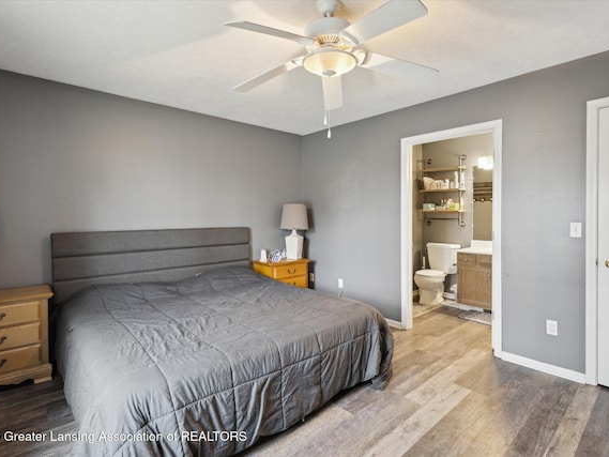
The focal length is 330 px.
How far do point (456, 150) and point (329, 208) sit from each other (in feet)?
7.52

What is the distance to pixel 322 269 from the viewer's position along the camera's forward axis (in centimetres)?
462

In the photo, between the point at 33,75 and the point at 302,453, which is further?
the point at 33,75

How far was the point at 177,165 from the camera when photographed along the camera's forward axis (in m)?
3.66

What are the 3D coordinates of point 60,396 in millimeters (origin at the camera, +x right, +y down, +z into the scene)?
(-1764, 1216, 2421)

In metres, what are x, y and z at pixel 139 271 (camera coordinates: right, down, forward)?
(-1.66, 0.43, 3.34)

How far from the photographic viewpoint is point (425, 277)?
461 cm

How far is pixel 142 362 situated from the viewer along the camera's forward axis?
1.68m

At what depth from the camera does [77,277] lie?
3004mm

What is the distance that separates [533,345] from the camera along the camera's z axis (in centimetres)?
275

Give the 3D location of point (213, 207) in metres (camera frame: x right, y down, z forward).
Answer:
(-1.08, -0.26, 3.95)

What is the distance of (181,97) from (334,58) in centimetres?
205

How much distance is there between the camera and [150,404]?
1.46 metres

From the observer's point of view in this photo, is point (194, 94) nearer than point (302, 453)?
No

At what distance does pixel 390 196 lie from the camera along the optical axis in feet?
12.4

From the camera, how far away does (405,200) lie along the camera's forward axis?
362cm

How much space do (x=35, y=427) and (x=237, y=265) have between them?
2.27m

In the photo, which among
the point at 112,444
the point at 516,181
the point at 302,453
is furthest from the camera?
the point at 516,181

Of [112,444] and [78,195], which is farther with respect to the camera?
[78,195]

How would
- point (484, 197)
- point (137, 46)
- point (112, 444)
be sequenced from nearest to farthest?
point (112, 444), point (137, 46), point (484, 197)

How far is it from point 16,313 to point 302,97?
296 cm

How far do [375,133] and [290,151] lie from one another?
134 centimetres

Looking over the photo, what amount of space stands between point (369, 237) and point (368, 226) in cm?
13
